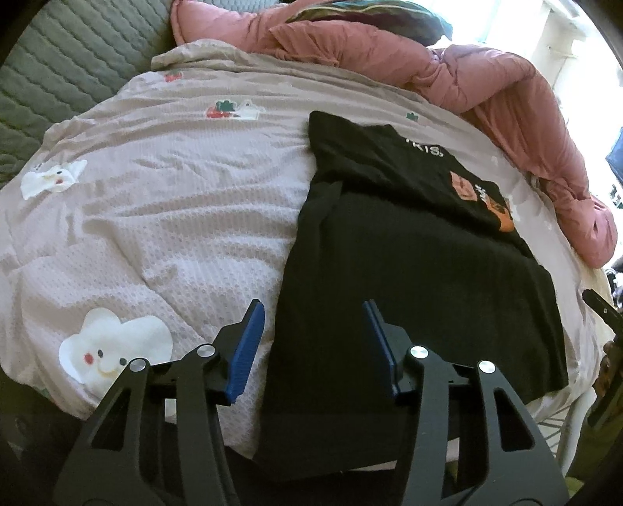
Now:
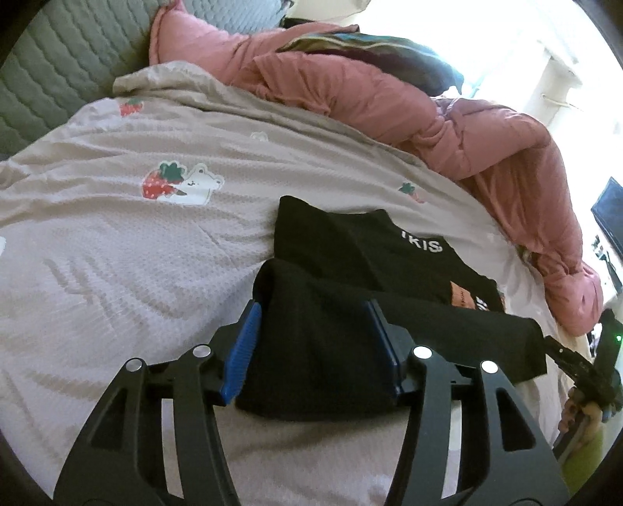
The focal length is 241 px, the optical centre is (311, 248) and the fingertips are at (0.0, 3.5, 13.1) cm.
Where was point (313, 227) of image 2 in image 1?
[335, 127]
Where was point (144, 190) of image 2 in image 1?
[208, 116]
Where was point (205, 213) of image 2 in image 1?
[258, 124]
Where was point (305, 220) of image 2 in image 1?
[329, 124]
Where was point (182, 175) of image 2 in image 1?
[234, 108]
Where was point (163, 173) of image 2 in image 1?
[219, 107]
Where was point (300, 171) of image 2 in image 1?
[322, 102]
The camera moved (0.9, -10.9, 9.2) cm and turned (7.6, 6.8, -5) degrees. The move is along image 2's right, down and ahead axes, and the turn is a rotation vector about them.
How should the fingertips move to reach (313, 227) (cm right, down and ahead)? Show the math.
Match in image 1: (335, 127)
Lens distortion: too large to triangulate
Depth by eye ≈ 24.5 cm
Right of the camera = (x − centre x) × depth ÷ focal length = (313 − 311) × 24.5 ÷ 241 = 0.2 cm
Down from the camera = (y − centre y) × depth ÷ focal length = (227 − 248) × 24.5 ÷ 241 = -2.1 cm
From the fingertips = (right, down, depth) − fingertips = (0.2, -2.1, 24.5) − (0.0, 3.5, 13.1) = (0.2, -5.6, 11.4) cm
Between the fingers? no
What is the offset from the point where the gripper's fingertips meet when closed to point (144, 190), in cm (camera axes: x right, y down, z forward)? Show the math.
Match in image 1: (208, 116)
Lens distortion: too large to triangulate
Depth by eye ≈ 21.0 cm
Right of the camera ≈ -18.1 cm
Down from the camera ≈ -6.3 cm
From the fingertips = (right, down, depth) − fingertips = (-18.1, -6.3, 21.0) − (0.0, 3.5, 13.1) = (-18.1, -9.8, 7.9) cm
Between the fingers? no
